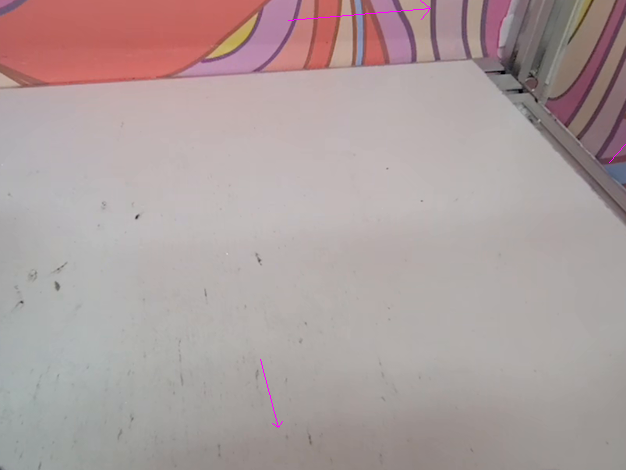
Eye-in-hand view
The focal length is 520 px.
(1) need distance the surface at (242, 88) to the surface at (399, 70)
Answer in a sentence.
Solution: The direct distance between the surface at (242, 88) and the surface at (399, 70) works out to 0.126 meters.
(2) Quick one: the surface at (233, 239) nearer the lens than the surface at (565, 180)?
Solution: Yes.
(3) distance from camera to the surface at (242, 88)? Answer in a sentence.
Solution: The estimated depth of the surface at (242, 88) from the camera is 0.378 meters.
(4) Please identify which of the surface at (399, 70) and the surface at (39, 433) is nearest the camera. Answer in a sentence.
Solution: Checking the surface at (399, 70) against the surface at (39, 433), the one with less depth is the surface at (39, 433).
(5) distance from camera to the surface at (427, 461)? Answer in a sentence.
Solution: From where the picture was taken, the surface at (427, 461) is about 0.200 meters away.
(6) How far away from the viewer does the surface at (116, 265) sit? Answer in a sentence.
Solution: From the viewpoint of this photo, the surface at (116, 265) is 0.250 meters away.
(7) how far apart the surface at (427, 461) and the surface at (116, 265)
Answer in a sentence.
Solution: A straight line from the surface at (427, 461) to the surface at (116, 265) would be 0.159 meters long.
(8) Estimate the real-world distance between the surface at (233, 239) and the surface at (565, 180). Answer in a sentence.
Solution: The distance separating the surface at (233, 239) and the surface at (565, 180) is roughly 0.202 meters.
